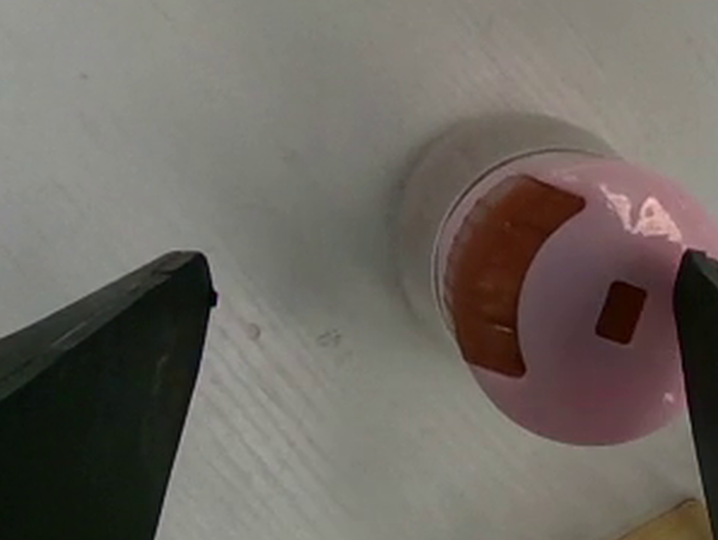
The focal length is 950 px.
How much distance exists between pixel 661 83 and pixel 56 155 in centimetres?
16.1

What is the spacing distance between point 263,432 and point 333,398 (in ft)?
0.068

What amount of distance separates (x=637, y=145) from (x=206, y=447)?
0.142m

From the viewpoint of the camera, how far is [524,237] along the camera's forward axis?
0.478 ft

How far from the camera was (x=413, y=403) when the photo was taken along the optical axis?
261 millimetres

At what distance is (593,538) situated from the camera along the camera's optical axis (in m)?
0.266

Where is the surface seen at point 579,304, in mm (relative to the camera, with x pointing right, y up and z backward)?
(34, -5, -146)

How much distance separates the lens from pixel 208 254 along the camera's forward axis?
25.7cm

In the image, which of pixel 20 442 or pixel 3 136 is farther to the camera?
pixel 3 136

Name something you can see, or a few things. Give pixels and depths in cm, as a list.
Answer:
- pink-capped jar (552,288): 14.5 cm

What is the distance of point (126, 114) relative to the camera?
0.252 m

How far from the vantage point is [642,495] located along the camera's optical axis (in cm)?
26.4

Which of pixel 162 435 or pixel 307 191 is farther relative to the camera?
pixel 307 191

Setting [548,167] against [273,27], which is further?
[273,27]

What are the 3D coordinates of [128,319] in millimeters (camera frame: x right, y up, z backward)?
(-28, -6, -122)

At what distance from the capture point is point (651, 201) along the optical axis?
0.144 meters

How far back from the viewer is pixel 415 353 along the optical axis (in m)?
0.259

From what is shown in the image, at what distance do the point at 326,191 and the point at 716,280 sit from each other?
5.61 inches
